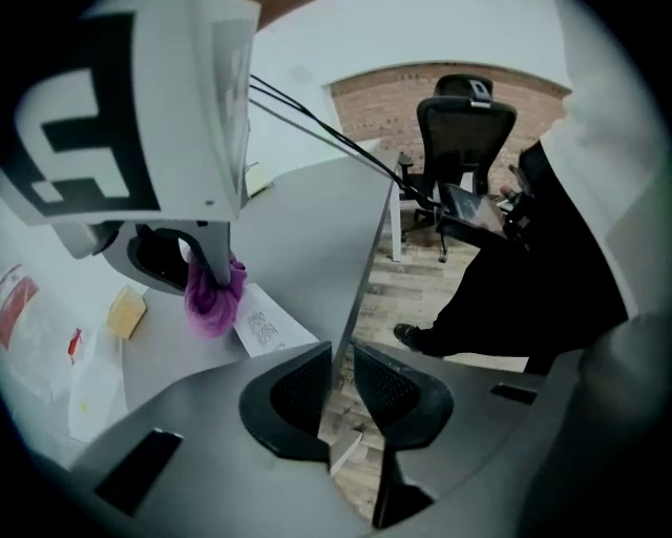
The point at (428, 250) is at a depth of 1.123 m.
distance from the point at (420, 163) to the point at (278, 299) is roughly 1.925 m
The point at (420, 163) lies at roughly 1.402 m from the camera.
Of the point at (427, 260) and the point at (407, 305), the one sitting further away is the point at (427, 260).
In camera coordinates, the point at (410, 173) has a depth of 1.050 m.
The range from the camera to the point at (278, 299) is 0.174 m.
